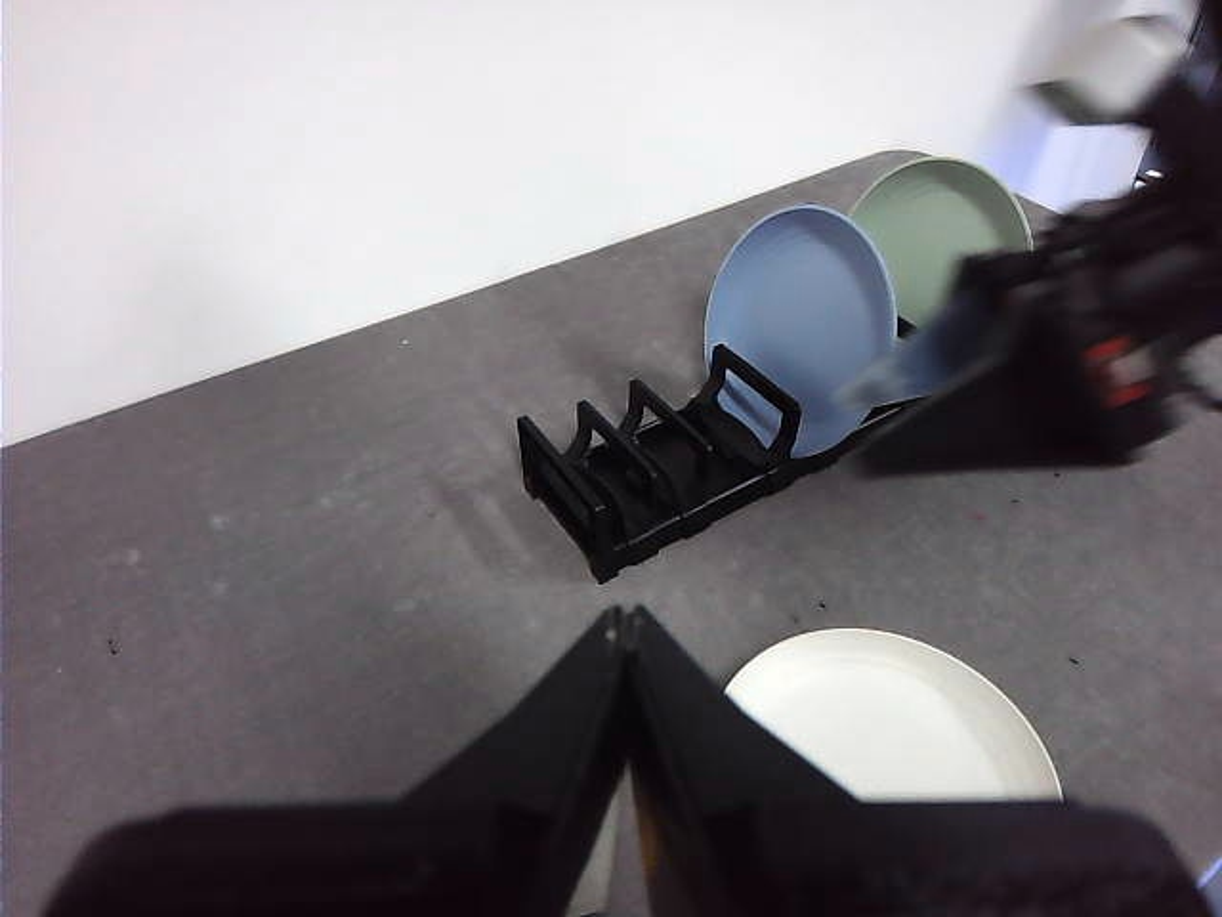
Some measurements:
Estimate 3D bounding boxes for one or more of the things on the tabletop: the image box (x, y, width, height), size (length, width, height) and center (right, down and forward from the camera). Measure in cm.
1. black dish rack: [517, 344, 382, 239]; [26.0, 14.2, 7.5]; [6.7, -1.6, 69.0] cm

